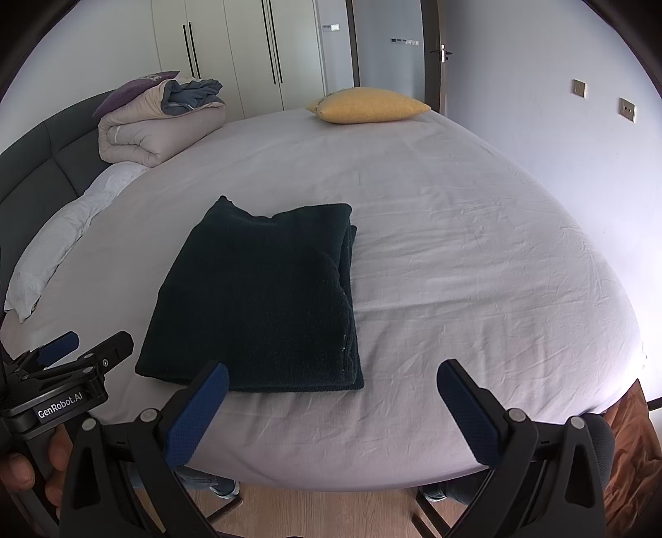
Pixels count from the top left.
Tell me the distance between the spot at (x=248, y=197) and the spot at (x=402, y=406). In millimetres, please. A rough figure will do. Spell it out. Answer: Four hundred forty-eight millimetres.
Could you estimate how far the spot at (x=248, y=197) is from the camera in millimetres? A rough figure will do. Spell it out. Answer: Four hundred sixty-three millimetres.
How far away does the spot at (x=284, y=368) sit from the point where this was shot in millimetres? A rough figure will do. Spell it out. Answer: One hundred ninety-seven millimetres.
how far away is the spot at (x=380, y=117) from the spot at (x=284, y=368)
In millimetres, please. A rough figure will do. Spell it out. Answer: Nine hundred twenty-six millimetres.
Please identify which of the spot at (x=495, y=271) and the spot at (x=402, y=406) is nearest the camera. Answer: The spot at (x=402, y=406).
